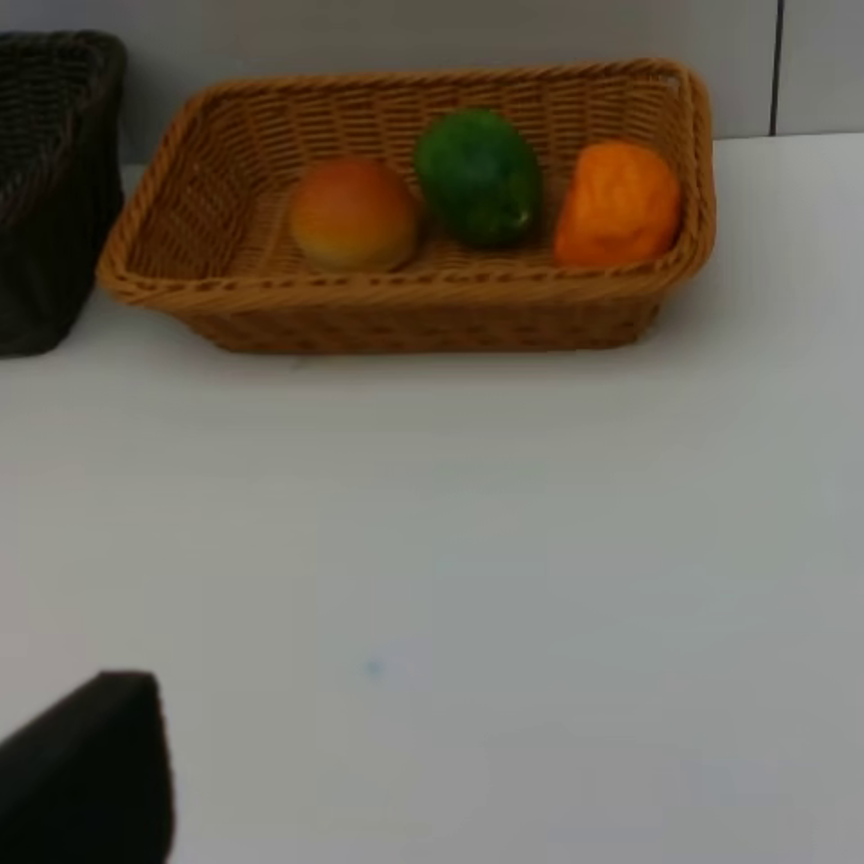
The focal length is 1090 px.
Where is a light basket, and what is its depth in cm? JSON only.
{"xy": [423, 315], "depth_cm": 54.9}
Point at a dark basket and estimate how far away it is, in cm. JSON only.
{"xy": [35, 197], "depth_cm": 54.9}
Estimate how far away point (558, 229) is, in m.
0.591
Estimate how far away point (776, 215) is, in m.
0.644
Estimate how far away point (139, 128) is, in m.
0.714
